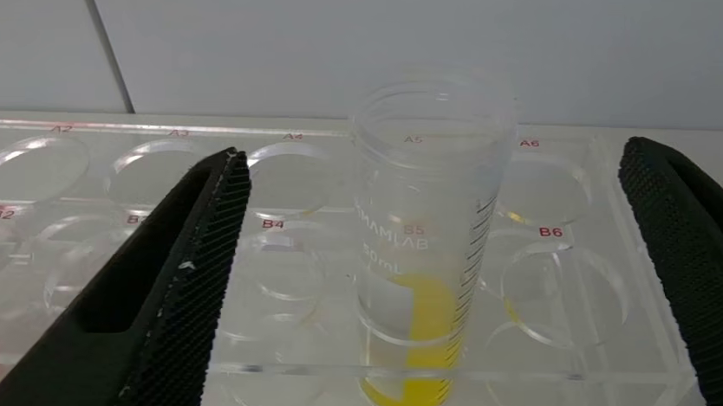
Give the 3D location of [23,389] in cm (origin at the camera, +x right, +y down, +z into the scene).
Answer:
(-4.1, 2.2, 7.1)

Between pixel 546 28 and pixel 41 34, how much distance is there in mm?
240

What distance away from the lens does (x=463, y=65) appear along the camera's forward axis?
273 mm

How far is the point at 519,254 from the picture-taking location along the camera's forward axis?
8.77 inches

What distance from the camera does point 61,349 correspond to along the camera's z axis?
0.076 metres

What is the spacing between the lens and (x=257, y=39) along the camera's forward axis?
0.883ft

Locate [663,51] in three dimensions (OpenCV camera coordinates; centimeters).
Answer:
(14.5, -7.3, 26.0)

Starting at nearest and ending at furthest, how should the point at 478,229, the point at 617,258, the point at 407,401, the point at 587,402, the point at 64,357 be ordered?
the point at 64,357 < the point at 478,229 < the point at 407,401 < the point at 587,402 < the point at 617,258

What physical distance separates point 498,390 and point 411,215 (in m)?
0.102

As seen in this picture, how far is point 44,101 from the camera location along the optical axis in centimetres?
30.6

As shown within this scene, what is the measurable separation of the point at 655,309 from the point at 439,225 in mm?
146

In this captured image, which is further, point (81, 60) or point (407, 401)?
point (81, 60)

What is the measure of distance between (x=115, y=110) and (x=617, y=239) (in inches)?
10.22

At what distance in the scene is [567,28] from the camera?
25.5 cm

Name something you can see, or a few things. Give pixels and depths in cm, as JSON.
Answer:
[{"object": "yellow-pigment tube", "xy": [423, 245], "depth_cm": 10.8}]

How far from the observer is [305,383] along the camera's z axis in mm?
185

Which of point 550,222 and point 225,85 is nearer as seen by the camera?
point 550,222

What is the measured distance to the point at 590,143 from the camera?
0.919 ft
